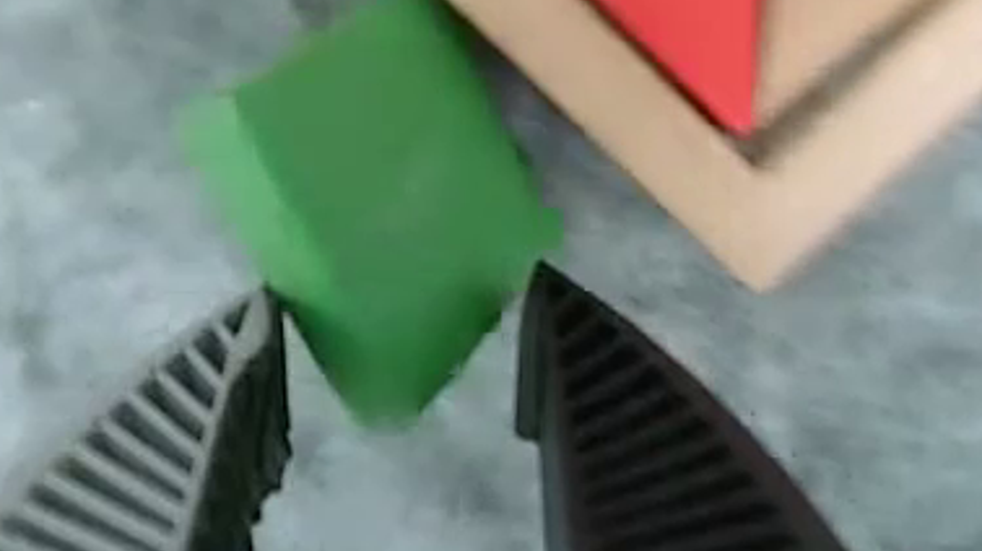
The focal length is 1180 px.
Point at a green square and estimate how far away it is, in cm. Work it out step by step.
Location: (372, 201)
Edges: (298, 42), (479, 343)
Size in pixels = √((479 - 298)² + (343 - 42)²) = 351 px
True size ≈ 3.6 cm
Depth = focal length × true size / size in pixels = 1180 × 3.6 / 351 = 12.1 cm
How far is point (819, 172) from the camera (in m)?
0.121
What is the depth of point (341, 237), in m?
0.111
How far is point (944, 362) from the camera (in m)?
0.129
